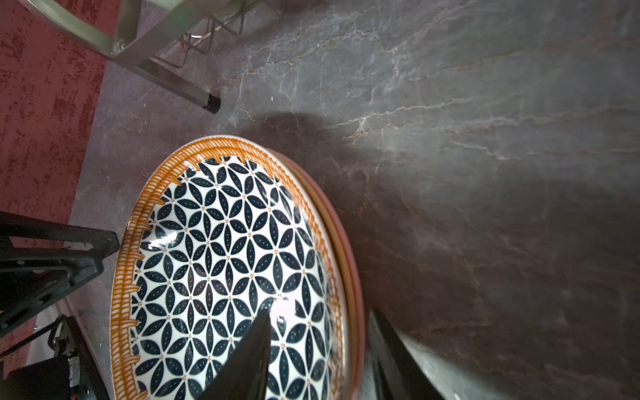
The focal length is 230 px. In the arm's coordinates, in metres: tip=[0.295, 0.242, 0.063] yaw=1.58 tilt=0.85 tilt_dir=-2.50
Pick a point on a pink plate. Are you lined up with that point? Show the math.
Pink plate: at (357, 287)
Going straight down, the gripper lands at: (327, 315)
Gap right in the image ≈ 0.012 m
Gap up in the image ≈ 0.012 m
Image right, in the arm's axes = (cos(yaw), sin(yaw)) = (cos(1.58), sin(1.58)) = (-0.009, 1.000)
Image up, in the arm's axes = (-sin(yaw), cos(yaw)) = (-1.000, -0.009)
Move = gap right × image right + gap up × image up = 0.012 × (-0.009, 1.000) + 0.012 × (-1.000, -0.009) = (-0.012, 0.012) m
Target = tip + move = (0.295, 0.242) + (-0.012, 0.012) = (0.283, 0.254) m
Length of the move = √((-0.012)² + 0.012²) = 0.017 m
Lined up (within 0.02 m)? 0.017 < 0.02, so yes
